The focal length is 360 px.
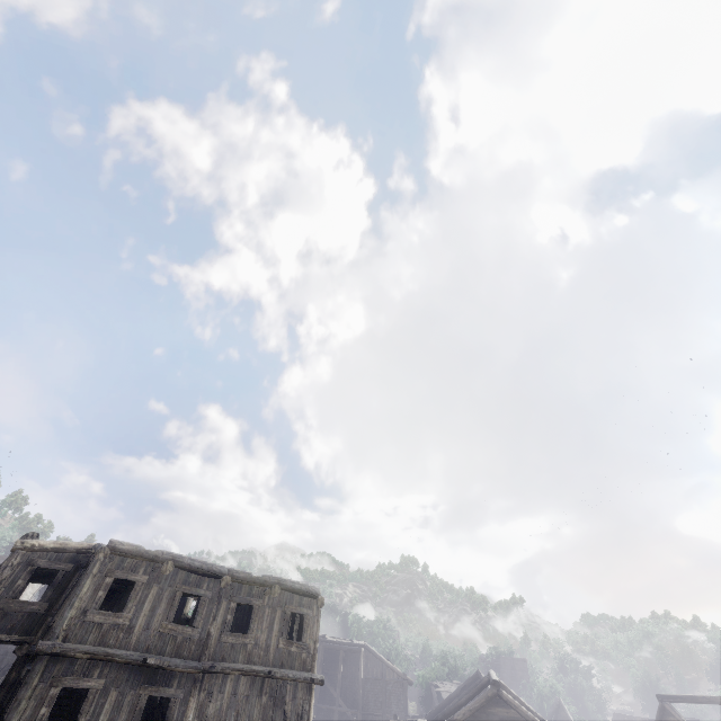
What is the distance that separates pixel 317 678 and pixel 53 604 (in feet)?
32.2

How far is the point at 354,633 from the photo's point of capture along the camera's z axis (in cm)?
7769

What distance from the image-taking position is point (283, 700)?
1324 centimetres

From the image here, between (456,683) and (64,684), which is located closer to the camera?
(64,684)

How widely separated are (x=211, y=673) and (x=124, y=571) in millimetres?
4566

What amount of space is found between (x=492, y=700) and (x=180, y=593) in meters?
17.0

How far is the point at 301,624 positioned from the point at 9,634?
972 centimetres

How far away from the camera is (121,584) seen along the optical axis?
50.9 feet

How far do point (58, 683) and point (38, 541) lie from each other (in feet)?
16.4

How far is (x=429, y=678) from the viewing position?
46.8m

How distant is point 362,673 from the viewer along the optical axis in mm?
39719

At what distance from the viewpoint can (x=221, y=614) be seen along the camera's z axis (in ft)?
44.2

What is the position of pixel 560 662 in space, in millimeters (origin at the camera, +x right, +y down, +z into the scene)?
(40319, 60989, 72688)

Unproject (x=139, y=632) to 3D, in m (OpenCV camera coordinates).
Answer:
(-7.25, 8.91, 11.81)

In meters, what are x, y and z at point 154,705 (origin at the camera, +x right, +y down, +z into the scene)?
(-8.09, 13.58, 14.18)

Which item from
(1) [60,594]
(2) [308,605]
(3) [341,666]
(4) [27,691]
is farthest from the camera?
(3) [341,666]

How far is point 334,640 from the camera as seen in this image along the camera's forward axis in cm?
4156

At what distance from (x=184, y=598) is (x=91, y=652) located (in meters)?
6.04

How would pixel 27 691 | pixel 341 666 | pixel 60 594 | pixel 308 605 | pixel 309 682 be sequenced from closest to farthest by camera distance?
pixel 27 691 → pixel 60 594 → pixel 309 682 → pixel 308 605 → pixel 341 666

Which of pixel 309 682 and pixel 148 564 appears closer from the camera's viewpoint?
pixel 148 564

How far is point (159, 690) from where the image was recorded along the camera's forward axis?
37.2 feet

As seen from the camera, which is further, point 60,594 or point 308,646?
point 308,646

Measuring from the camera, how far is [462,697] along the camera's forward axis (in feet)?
72.4
